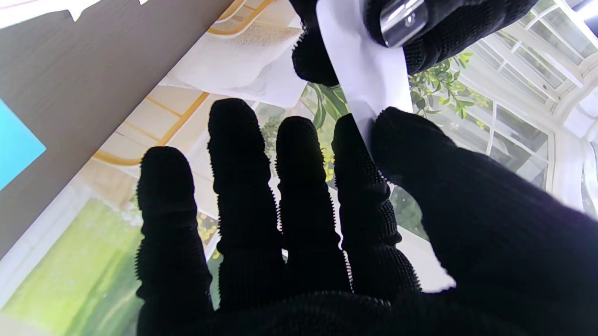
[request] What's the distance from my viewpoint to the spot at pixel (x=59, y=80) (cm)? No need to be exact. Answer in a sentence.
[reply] The depth is 24 cm.
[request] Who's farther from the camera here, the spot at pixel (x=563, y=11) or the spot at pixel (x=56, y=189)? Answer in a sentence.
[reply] I think the spot at pixel (x=563, y=11).
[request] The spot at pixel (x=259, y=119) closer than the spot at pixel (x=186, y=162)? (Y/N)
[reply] N.
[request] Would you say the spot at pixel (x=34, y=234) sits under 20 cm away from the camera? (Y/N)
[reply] N.
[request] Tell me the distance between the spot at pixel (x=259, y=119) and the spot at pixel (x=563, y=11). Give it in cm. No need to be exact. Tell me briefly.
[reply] Somewhere around 121 cm.
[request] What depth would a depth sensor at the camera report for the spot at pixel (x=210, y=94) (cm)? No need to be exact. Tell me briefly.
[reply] Approximately 45 cm.
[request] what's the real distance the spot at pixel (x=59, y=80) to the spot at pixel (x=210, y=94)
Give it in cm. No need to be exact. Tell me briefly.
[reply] Looks like 23 cm.
